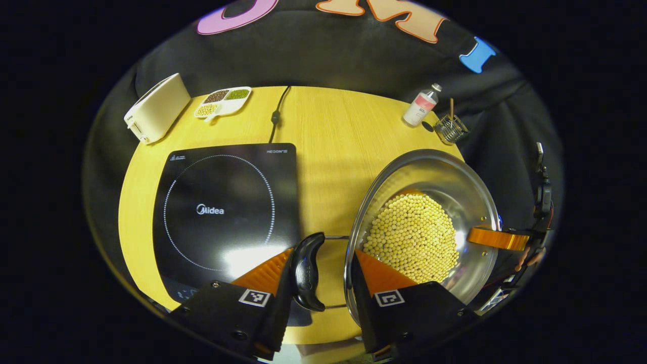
Using depth, how far is the point at (239, 141) from the point at (281, 277)?
About 27.9 centimeters.
How far does the point at (199, 257) lie from the point of view of this shot?
About 13.8 centimeters.
Which is nearest the camera out of the point at (239, 141) and the point at (442, 181)?
The point at (442, 181).
